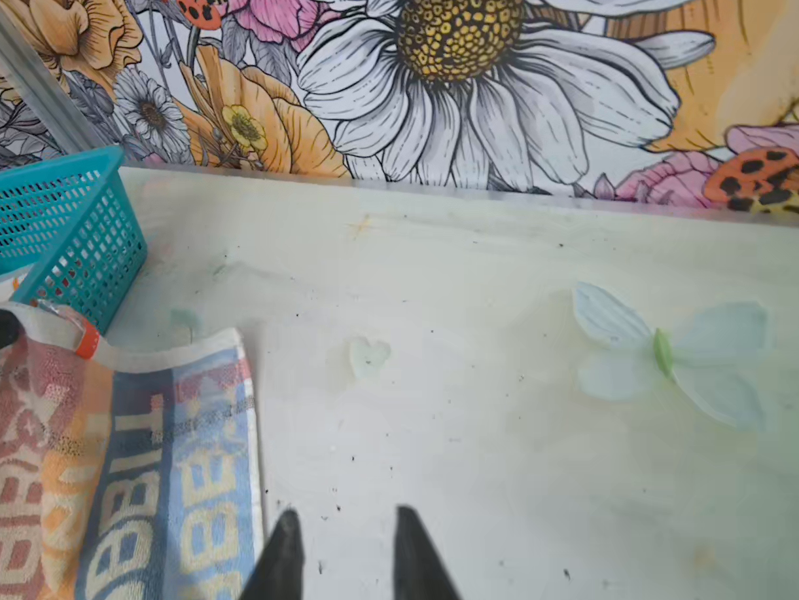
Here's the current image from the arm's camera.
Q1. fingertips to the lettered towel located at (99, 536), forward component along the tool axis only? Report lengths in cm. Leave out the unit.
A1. 14

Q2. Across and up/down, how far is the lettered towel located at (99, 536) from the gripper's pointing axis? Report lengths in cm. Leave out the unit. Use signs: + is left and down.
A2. (+17, +19)

